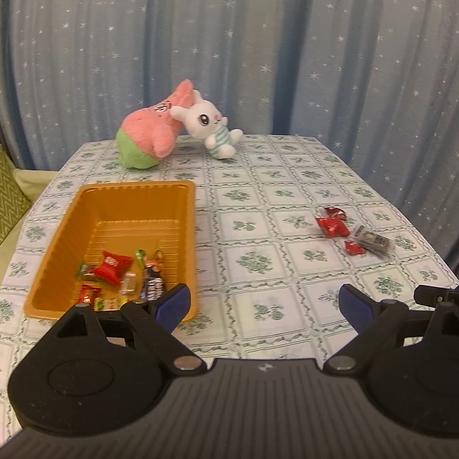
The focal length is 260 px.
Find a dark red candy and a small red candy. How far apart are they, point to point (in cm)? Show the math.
Dark red candy: pixel (332, 211), depth: about 50.5 cm
Small red candy: pixel (353, 249), depth: about 42.4 cm
Offset across the image: about 7.0 cm
Depth offset = 50.5 - 42.4 = 8.1 cm
Total distance = sqrt(offset across the image^2 + depth offset^2) = sqrt(7.0^2 + 8.1^2) = 10.7 cm
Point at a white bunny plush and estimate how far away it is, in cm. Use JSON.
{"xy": [204, 123], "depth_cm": 56.9}
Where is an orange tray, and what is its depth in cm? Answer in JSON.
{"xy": [120, 219], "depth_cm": 41.7}
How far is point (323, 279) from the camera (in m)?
0.380
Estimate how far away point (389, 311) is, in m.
0.084
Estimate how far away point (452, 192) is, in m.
1.045
